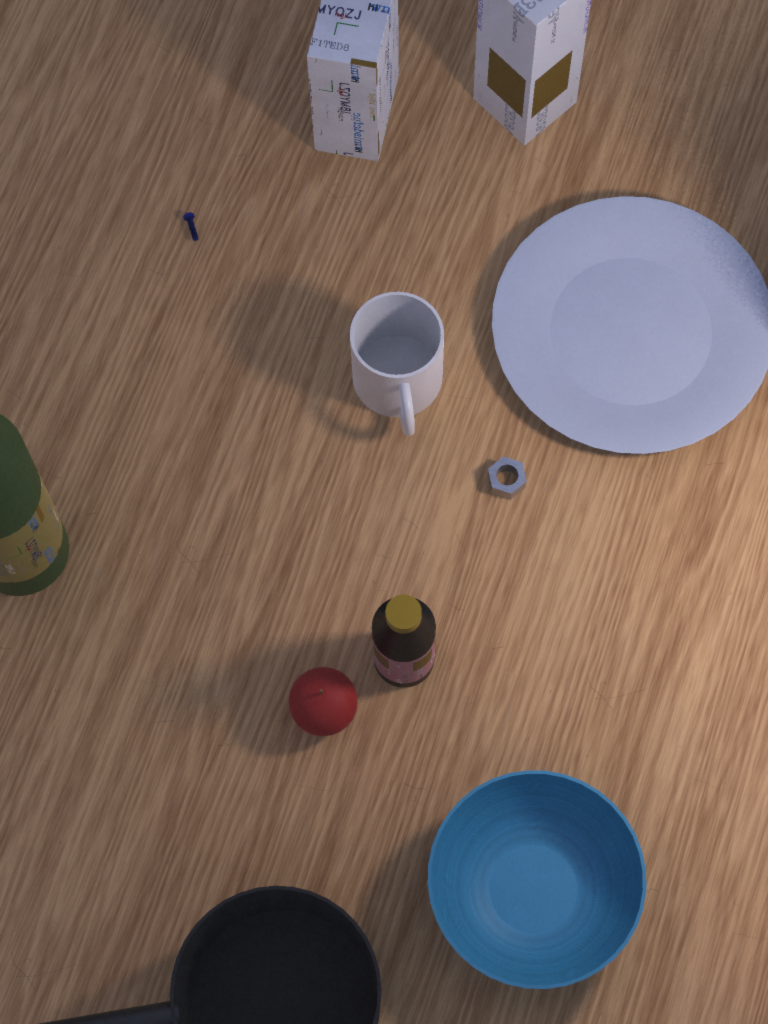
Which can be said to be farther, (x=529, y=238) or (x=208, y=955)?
(x=529, y=238)

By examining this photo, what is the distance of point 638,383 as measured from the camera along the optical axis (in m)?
1.959

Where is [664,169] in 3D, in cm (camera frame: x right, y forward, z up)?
(27.2, 203.8, 33.2)

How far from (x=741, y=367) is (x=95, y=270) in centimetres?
61.7

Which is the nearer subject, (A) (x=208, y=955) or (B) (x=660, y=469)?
(A) (x=208, y=955)

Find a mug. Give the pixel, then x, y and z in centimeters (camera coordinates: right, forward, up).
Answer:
(397, 350), at (1.3, 197.3, 15.1)

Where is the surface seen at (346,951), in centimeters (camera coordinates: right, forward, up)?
(-3.2, 178.7, -37.3)

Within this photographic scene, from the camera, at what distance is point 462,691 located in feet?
6.122

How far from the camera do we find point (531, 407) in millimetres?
1931

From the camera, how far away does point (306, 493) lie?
6.333 feet

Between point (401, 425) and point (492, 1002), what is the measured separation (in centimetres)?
53.0

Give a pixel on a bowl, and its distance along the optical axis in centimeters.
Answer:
(537, 879), 180.5 centimeters

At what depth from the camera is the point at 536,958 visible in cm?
177.3

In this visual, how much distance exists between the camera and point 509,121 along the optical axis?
2.036 m

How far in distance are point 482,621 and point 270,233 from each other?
436 millimetres

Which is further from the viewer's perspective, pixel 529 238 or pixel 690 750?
pixel 529 238

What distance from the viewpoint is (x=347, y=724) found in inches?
71.90

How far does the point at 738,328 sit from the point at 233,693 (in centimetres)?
58.1

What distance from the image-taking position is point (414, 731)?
1854 millimetres
